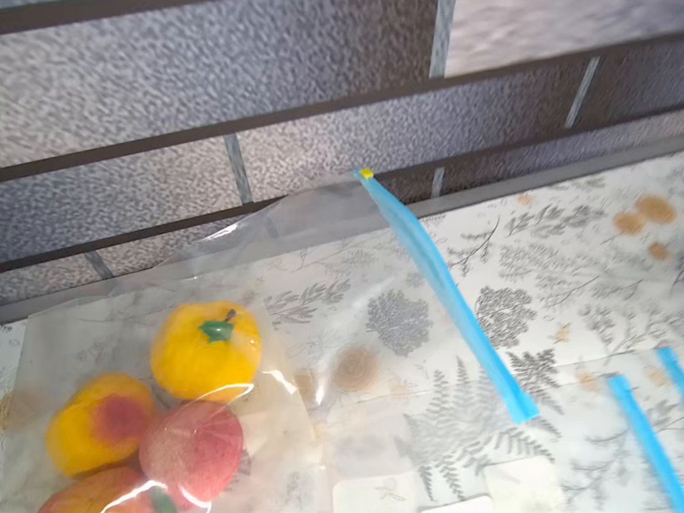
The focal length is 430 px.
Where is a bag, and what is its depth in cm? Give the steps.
Location: (248, 381)
Opposite edges: (5, 500), (468, 307)
Apparent size = √((468 − 5)² + (500 − 307)²) = 502 px
Actual size ≈ 38.2 cm
Depth = focal length × actual size ÷ apparent size = 430 × 38.2 ÷ 502 = 32.7 cm
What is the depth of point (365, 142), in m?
0.401
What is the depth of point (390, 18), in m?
0.320
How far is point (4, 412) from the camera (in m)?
0.338
